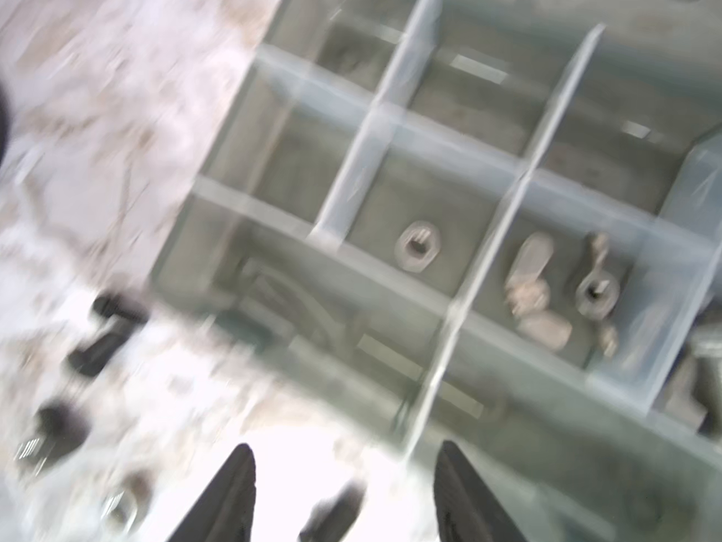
Could you estimate how far the spot at <549, 332> is from the camera (cm)?
approx. 19.9 cm

Roughly how far is the spot at <470, 171> from the spot at <198, 351> in the actual scene (cm)?
approx. 19.2 cm

Estimate the real-world distance between the spot at <86, 192> and the spot at <561, 10>. [cm]
approx. 32.8 cm

How far off is the spot at <561, 10> from whoever took this picture (cm)?
approx. 21.1 cm

Work out how far the spot at <270, 418> is from the camera's viewpoint. [cm]
approx. 22.8 cm

Depth check: is the spot at <74, 389> in front of the spot at <470, 171> from the camera's point of view? True or false?
false

Range to the spot at <198, 351> (cm)?
approx. 23.7 cm

What distance separates the spot at <86, 192> from the camera (cm)?
approx. 25.7 cm

